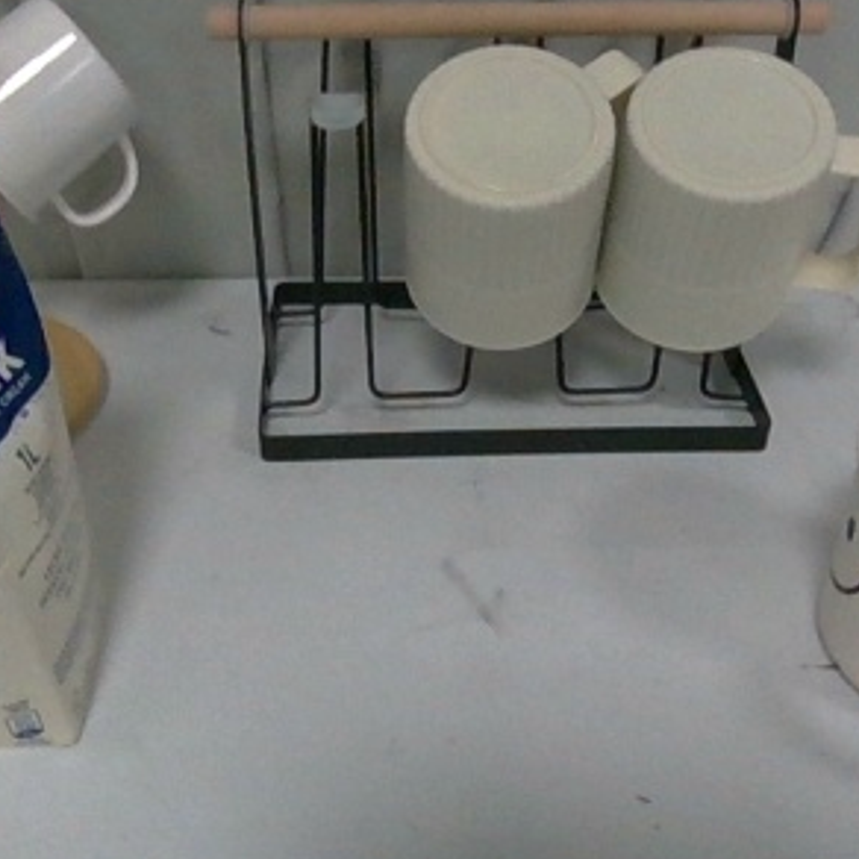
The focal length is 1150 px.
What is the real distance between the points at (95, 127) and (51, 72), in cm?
2.8
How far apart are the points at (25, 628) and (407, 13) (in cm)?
30.9
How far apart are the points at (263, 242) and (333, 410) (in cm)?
8.5
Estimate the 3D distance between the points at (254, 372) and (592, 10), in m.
0.228
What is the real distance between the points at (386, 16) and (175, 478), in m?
0.223
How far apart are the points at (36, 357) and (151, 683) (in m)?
0.129
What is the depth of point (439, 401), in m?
0.537
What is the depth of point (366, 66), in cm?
52.3
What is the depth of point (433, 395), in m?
0.540
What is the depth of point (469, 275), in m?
0.437
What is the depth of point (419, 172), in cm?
41.4
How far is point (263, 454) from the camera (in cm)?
53.0
